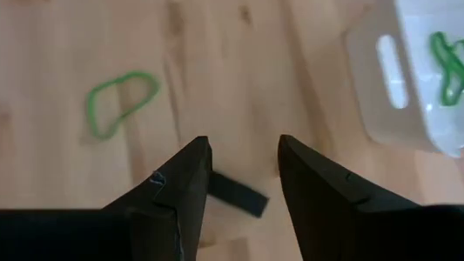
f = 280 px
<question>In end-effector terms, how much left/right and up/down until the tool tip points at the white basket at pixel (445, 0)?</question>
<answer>right by 20.2 cm, up by 5.2 cm</answer>
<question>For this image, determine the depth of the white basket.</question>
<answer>roughly 26.8 cm</answer>
